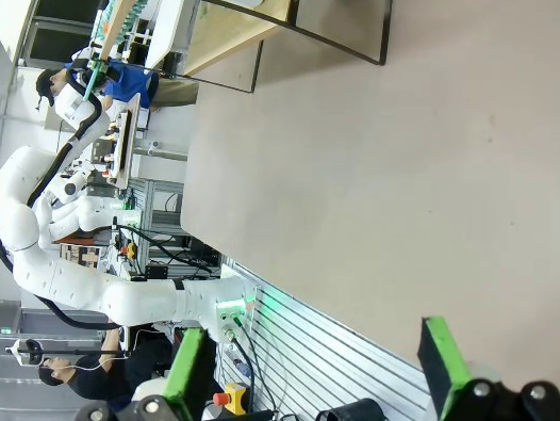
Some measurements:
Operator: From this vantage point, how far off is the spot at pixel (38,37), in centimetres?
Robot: Roughly 412.3 cm
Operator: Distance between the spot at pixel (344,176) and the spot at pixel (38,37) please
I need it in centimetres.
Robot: Roughly 545.2 cm
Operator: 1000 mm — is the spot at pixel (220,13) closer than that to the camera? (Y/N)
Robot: Y
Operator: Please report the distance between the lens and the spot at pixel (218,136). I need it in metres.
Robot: Roughly 0.983 m
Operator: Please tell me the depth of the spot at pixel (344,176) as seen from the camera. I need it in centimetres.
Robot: Roughly 55.1 cm
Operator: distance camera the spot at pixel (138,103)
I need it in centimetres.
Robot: Roughly 212.8 cm
